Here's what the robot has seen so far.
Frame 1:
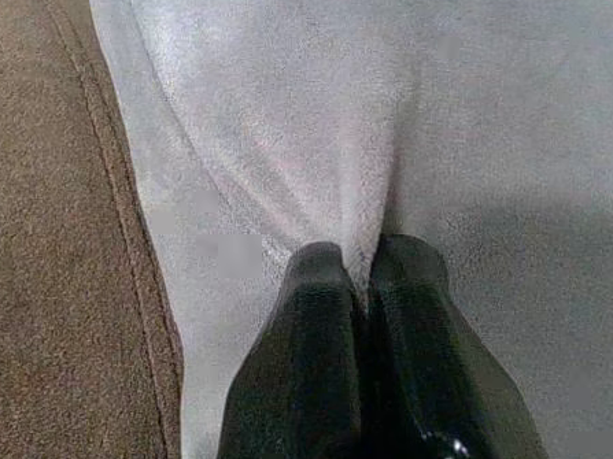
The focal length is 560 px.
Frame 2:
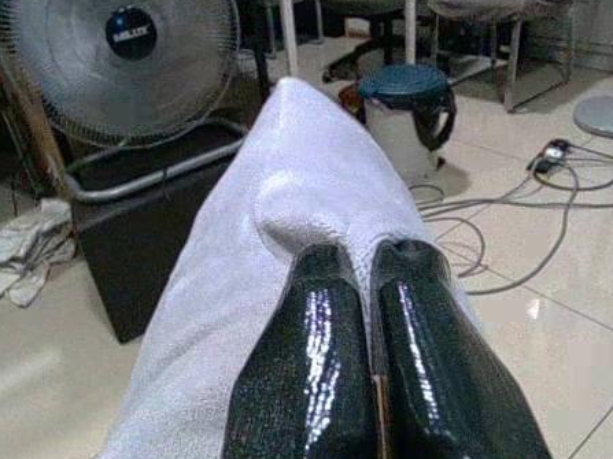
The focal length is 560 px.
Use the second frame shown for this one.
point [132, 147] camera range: 113 centimetres
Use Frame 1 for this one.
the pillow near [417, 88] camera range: 11 centimetres
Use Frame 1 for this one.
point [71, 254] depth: 17 centimetres
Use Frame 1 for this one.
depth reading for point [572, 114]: 12 centimetres
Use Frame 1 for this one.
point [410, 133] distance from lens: 10 centimetres
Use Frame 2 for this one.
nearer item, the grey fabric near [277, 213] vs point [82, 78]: The grey fabric near [277, 213]
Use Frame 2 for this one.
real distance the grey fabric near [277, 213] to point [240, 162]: 7 centimetres
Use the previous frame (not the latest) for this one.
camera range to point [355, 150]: 10 centimetres
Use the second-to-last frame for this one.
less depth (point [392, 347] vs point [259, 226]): Point [392, 347]
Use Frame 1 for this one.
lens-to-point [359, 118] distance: 10 centimetres
